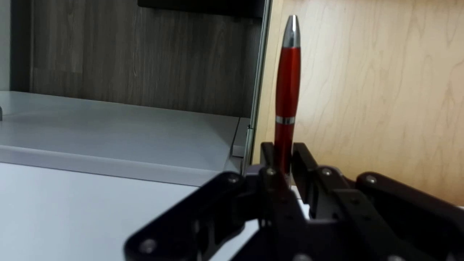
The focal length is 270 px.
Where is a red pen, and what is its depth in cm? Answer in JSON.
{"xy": [287, 91], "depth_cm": 14.3}
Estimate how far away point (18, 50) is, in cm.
107.7
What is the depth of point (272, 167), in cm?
13.2
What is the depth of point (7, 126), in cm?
40.8
